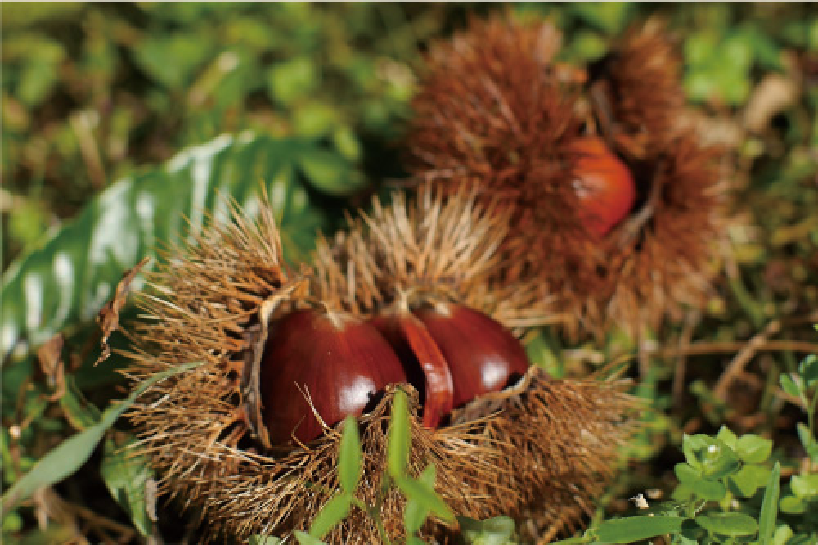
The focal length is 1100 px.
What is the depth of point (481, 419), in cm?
21.4
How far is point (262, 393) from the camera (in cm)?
21.6
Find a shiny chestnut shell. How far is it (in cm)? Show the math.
Pixel: (321, 372)
Edges: (264, 408), (380, 334)
Apparent size = √((380 − 264)² + (408 − 334)²) = 138 px
Actual size ≈ 2.7 cm
Depth = focal length × actual size / apparent size = 1100 × 2.7 / 138 = 21.5 cm
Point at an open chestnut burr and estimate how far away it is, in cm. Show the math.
Pixel: (579, 167)
Edges: (442, 40), (710, 295)
Apparent size = √((710 − 442)² + (295 − 40)²) = 370 px
Actual size ≈ 9.1 cm
Depth = focal length × actual size / apparent size = 1100 × 9.1 / 370 = 27.1 cm
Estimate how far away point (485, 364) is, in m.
0.22
